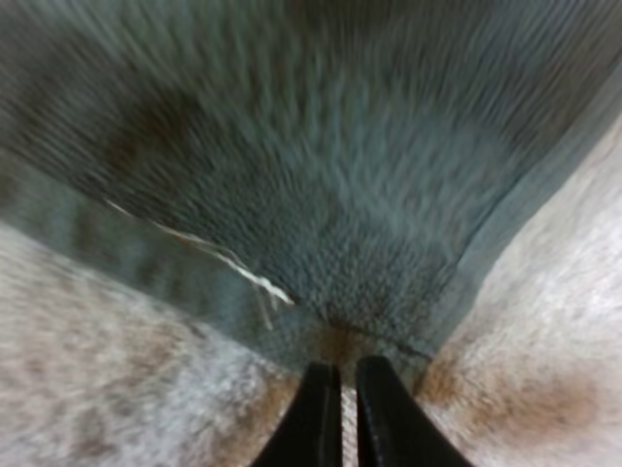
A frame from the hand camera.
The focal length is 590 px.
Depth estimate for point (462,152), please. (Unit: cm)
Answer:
11.4
